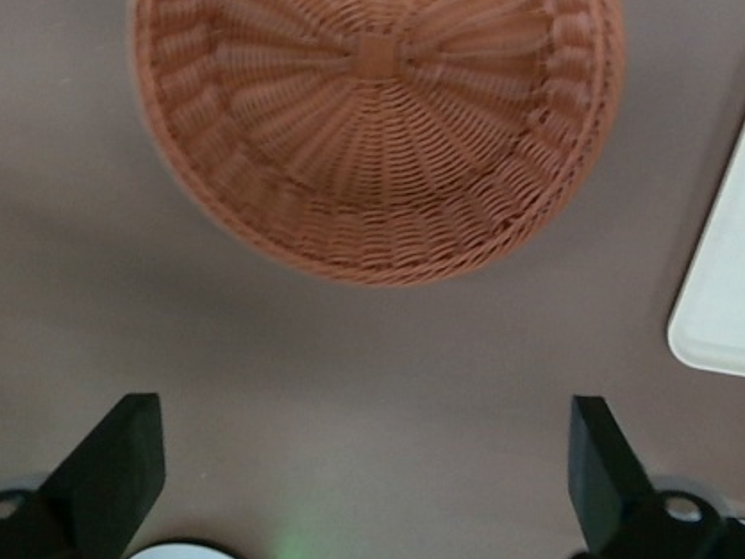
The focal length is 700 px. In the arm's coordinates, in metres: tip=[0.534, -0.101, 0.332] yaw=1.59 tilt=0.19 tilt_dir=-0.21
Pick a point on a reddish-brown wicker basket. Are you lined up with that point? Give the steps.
Reddish-brown wicker basket: pixel (379, 41)
Where the gripper would land: (421, 100)
Offset right in the image ≈ -0.026 m
Offset up in the image ≈ 0.039 m
Image right, in the arm's axes = (cos(yaw), sin(yaw)) = (cos(1.59), sin(1.59)) = (-0.019, 1.000)
Image up, in the arm's axes = (-sin(yaw), cos(yaw)) = (-1.000, -0.019)
Move = offset right * image right + offset up * image up = -0.026 * (-0.019, 1.000) + 0.039 * (-1.000, -0.019) = (-0.039, -0.027) m
New position = tip + move = (0.534, -0.101) + (-0.039, -0.027) = (0.495, -0.128) m
Length of the move = sqrt((-0.039)^2 + (-0.027)^2) = 0.047 m
Lined up (within 0.02 m)? 0.047 >= 0.02, so no
